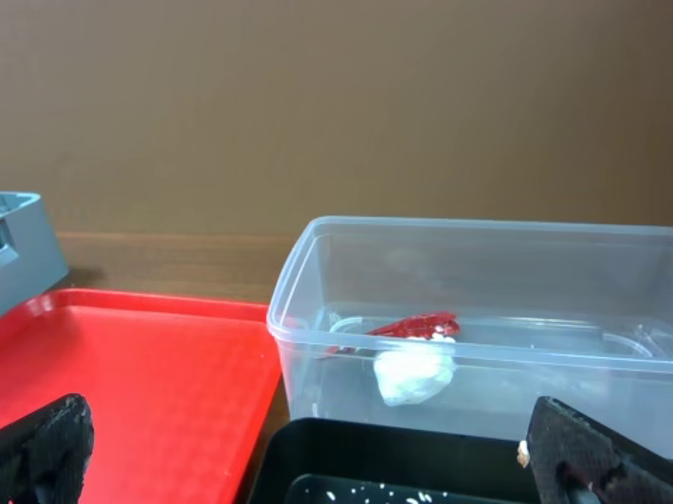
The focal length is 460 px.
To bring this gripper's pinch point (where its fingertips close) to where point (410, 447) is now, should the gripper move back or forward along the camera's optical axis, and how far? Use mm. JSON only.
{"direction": "forward", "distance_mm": 180}

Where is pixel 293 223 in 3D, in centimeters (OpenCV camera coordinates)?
(-6.1, -4.0, 63.8)

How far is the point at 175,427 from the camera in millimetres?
324

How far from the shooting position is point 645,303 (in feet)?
1.32

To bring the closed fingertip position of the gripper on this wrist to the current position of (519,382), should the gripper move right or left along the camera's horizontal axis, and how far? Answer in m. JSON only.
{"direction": "right", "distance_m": 0.105}

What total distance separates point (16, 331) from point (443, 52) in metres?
0.55

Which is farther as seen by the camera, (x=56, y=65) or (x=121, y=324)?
(x=56, y=65)

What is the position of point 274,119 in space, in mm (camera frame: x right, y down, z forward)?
(-80, -170, 578)

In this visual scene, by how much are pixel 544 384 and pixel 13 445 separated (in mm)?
249

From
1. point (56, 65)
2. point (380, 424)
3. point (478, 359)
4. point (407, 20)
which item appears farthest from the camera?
point (56, 65)

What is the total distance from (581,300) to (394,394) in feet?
0.77

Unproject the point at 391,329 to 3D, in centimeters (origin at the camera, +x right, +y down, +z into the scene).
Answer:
(4.6, 6.6, 38.7)

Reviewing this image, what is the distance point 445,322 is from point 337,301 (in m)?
0.10

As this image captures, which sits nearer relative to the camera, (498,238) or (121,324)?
(498,238)

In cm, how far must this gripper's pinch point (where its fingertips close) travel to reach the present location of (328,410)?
20.6

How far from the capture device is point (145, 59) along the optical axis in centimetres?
55.8

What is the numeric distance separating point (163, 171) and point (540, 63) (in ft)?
1.61

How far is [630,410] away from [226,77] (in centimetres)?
52.4

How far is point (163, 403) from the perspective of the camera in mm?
345

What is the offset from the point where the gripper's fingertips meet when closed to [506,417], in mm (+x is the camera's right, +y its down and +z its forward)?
(104, 62, 175)

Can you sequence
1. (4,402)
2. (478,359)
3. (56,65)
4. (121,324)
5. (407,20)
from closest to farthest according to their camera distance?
1. (478,359)
2. (4,402)
3. (121,324)
4. (407,20)
5. (56,65)

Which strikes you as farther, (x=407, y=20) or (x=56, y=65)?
(x=56, y=65)

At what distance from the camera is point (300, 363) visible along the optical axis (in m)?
0.27

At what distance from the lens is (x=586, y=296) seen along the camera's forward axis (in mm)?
409

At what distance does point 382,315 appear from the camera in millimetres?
446

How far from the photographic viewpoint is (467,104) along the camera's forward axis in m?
0.55

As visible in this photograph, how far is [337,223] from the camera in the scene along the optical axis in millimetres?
407
